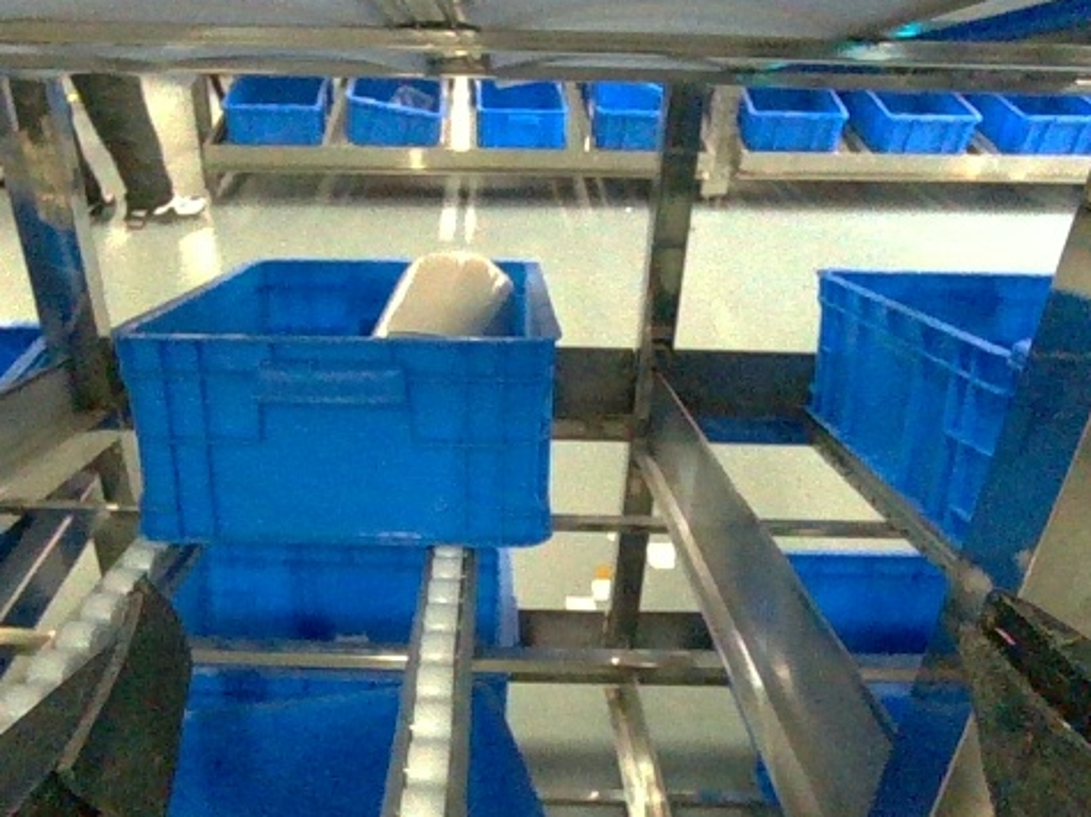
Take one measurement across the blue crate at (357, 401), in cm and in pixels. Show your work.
Physical size ≈ 30.3 cm
Edge pixels: (131, 400), (550, 403)
Size in pixels = √((550 - 131)² + (403 - 400)²) = 419 px
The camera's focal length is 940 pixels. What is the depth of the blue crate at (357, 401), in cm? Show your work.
Distance from the camera = focal length · physical size / size in pixels = 940 · 30.3 / 419 = 68.0 cm
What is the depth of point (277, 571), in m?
1.238
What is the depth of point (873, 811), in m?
0.405
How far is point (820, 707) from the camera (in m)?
0.511
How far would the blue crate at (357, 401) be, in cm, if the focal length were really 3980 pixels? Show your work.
Distance from the camera = focal length · physical size / size in pixels = 3980 · 30.3 / 419 = 287.8 cm
